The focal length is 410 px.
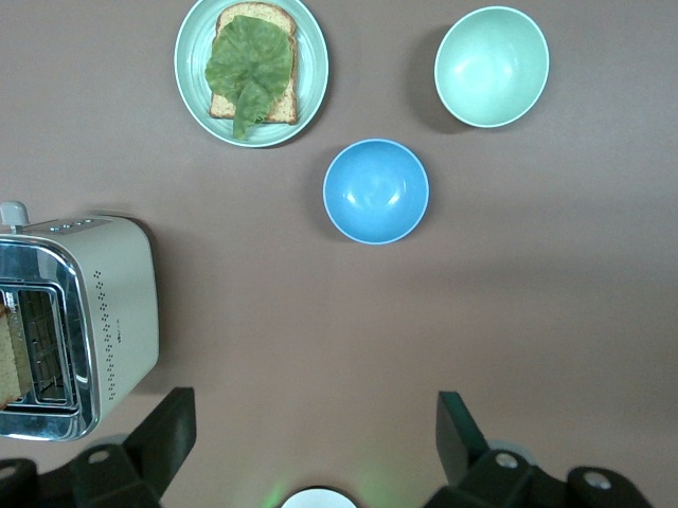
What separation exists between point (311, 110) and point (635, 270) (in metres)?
0.514

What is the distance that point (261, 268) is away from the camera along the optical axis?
61.3 centimetres

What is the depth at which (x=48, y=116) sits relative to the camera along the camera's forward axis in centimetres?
57.1

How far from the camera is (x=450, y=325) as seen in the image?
0.623 metres

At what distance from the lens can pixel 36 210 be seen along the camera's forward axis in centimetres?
60.4

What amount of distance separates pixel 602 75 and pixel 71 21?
70.5cm

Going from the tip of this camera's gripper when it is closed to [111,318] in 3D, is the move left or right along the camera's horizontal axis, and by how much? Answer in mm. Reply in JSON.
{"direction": "left", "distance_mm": 269}

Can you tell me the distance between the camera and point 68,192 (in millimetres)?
596

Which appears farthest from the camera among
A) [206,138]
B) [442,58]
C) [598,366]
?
[598,366]

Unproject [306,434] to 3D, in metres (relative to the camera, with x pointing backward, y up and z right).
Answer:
(-0.678, -0.292, -0.059)

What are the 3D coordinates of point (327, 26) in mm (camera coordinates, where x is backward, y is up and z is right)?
(-533, 303, -19)

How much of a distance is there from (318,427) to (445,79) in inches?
21.83

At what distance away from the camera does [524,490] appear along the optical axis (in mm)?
95

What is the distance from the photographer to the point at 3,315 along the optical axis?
0.442 metres

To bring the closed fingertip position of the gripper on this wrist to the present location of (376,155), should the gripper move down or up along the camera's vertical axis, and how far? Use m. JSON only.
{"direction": "up", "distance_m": 0.200}

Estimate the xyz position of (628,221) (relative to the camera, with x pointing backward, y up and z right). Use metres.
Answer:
(-0.576, 0.052, 0.405)

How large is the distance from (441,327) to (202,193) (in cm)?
40.5

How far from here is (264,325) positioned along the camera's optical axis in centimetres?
63.5

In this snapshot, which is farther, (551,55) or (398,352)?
(398,352)

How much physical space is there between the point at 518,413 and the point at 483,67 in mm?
521

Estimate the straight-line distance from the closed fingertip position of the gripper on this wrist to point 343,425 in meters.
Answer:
0.550

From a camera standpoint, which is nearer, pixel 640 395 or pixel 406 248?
pixel 406 248

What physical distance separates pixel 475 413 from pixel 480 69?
0.512 meters

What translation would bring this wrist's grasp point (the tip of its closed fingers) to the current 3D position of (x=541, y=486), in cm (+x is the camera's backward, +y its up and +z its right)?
(6.3, 0.5, 6.0)

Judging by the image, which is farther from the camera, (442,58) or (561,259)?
(561,259)

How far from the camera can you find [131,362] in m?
0.546

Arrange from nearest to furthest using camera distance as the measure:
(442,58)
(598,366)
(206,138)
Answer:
(442,58) < (206,138) < (598,366)
